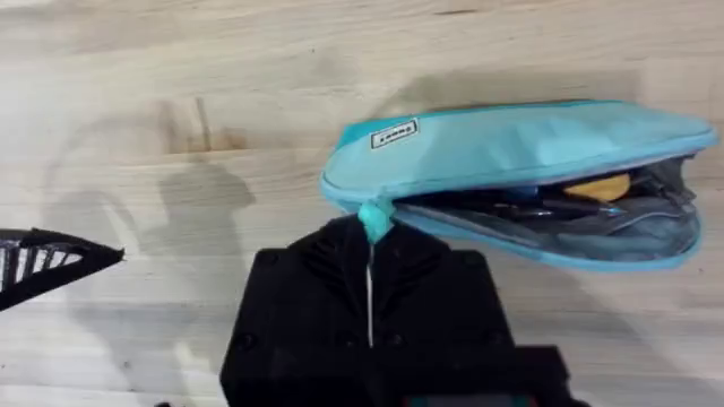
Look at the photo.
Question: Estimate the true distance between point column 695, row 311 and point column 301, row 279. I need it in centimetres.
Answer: About 31.7 cm.

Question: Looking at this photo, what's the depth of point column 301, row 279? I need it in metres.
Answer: About 0.136 m.

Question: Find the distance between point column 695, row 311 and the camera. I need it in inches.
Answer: About 12.0 in.

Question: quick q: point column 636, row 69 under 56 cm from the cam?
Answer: Yes.

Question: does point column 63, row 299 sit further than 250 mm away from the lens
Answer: Yes.

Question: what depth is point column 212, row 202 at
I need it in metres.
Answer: About 0.359 m.

